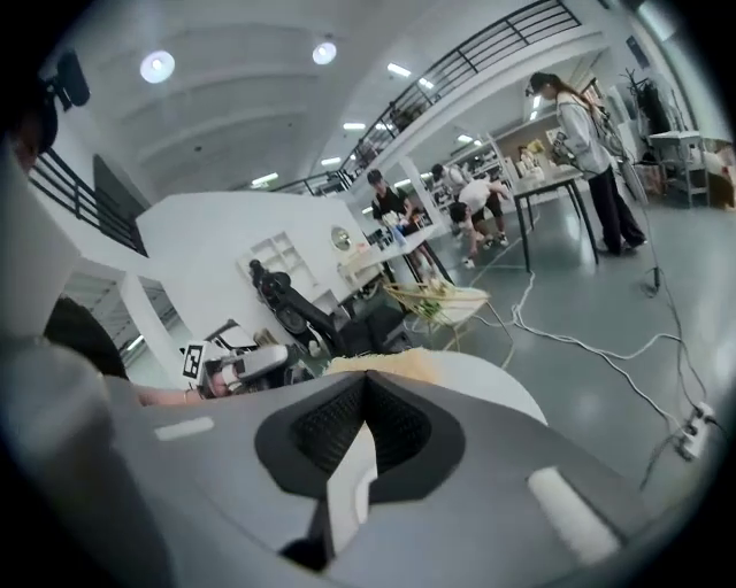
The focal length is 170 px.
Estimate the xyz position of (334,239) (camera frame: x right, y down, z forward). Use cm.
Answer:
(-72.5, -99.4, 358.8)

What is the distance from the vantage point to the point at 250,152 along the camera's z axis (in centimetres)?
379.5

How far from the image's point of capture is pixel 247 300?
2.406m

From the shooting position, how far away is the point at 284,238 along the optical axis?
9.650 ft

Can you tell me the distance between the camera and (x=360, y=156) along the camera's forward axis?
453.7cm

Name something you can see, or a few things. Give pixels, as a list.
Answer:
- sponge (414,362)

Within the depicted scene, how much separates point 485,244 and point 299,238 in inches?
128.01

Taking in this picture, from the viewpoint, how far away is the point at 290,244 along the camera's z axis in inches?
117.48

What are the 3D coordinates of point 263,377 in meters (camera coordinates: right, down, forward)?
(-0.142, 0.124, 0.200)

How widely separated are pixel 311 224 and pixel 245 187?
4.311 m

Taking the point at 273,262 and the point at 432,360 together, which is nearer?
the point at 432,360

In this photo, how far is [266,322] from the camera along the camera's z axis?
8.196 ft

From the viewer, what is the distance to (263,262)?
8.688 ft

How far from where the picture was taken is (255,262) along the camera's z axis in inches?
86.48

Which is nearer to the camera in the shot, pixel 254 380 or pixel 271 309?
pixel 254 380

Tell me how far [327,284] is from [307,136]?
15.757 feet

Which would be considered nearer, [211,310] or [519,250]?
[519,250]

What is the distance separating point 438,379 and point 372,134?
5.666 m
